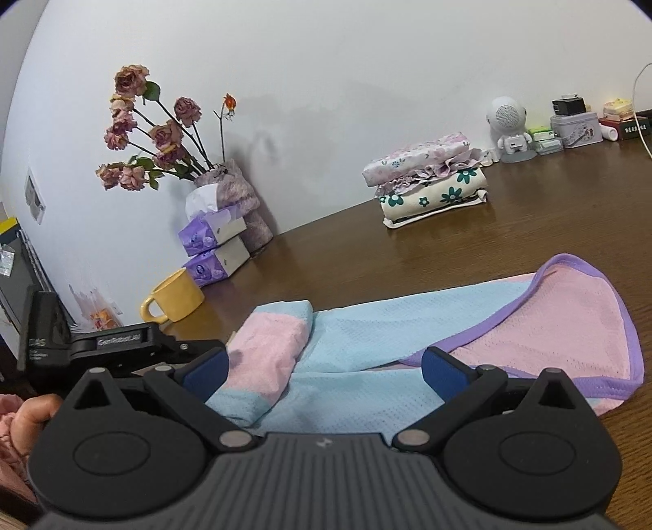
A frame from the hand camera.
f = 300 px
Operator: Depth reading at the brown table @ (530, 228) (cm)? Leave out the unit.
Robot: 27.7
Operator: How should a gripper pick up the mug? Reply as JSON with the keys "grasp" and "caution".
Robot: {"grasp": "Close gently on the handle or around the body", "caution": "Keep it upright in case there is liquid inside, and avoid bumping the boxes next to it"}
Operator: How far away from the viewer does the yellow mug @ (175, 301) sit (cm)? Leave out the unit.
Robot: 55.4
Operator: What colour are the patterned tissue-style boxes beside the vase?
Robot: They are purple and white.
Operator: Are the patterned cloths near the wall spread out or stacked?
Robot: They are folded and stacked in a pile.
